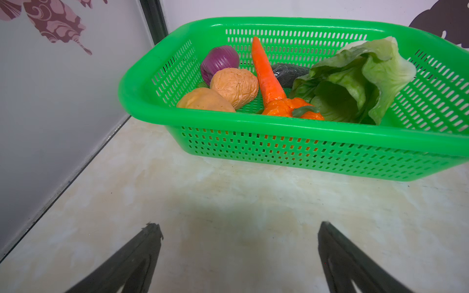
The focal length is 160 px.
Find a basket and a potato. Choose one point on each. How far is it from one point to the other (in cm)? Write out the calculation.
Basket: pixel (417, 143), depth ≈ 11.3 cm
Potato: pixel (233, 82), depth ≈ 23.5 cm
Offset across the image ≈ 15.2 cm
Depth offset = 23.5 - 11.3 = 12.2 cm
Distance = √(offset across the image² + depth offset²) = √(15.2² + 12.2²) = 19.5 cm
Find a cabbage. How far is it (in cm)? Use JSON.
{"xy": [352, 84], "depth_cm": 16.6}
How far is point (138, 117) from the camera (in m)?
0.136
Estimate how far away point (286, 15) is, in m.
0.351
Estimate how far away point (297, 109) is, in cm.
18.4
